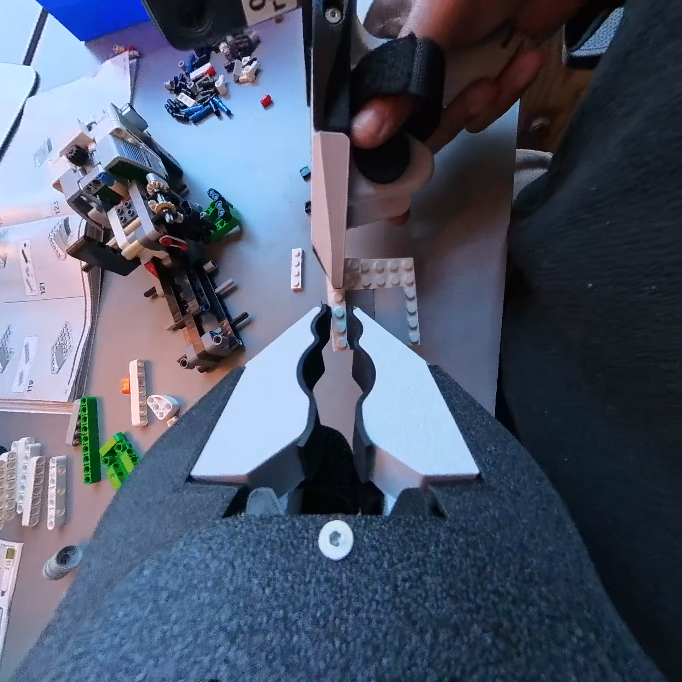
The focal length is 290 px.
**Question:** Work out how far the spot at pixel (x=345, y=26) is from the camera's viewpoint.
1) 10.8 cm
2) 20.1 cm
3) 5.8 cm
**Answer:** 1

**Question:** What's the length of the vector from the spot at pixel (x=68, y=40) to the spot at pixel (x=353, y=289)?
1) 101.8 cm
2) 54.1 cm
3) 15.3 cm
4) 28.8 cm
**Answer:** 2

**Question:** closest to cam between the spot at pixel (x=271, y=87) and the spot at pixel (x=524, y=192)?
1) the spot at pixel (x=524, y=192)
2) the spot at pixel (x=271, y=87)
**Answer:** 1

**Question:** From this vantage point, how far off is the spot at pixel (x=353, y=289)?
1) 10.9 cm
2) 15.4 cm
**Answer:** 2

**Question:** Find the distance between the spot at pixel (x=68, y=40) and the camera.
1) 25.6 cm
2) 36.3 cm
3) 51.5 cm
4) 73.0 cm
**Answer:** 2

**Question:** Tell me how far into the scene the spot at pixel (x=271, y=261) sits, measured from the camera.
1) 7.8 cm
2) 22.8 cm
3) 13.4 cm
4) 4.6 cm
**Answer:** 2

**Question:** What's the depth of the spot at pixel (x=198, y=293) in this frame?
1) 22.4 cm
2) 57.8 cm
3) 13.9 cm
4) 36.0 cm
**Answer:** 1

